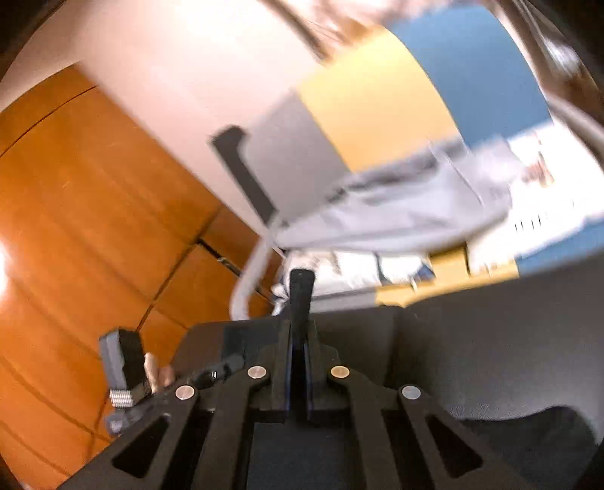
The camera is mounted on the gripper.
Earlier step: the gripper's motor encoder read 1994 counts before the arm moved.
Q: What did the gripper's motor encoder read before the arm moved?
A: The motor encoder read 1994 counts.
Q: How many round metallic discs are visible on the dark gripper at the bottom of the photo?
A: Four discs
Q: please estimate depth for the point at (325, 355)
Measure in mm.
A: Estimated at 91 millimetres.
Q: depth check: the spot seen at (301, 294) vs the point at (201, 300), which is farther
A: My answer is the point at (201, 300).
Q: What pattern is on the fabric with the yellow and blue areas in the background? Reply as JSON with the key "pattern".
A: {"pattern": "wide stripes or colour blocks"}
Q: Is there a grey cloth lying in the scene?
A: Yes, there is.
